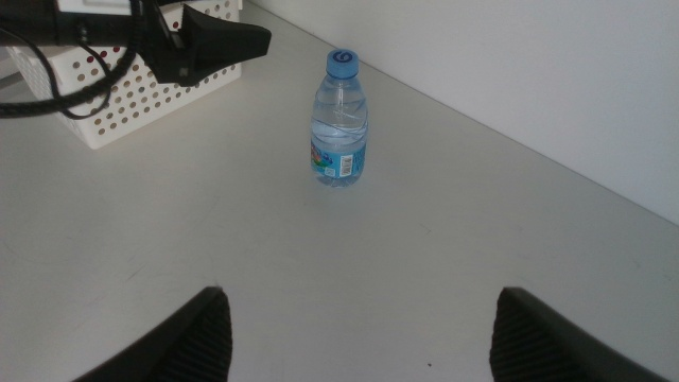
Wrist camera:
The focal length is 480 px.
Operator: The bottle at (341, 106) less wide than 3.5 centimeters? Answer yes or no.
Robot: no
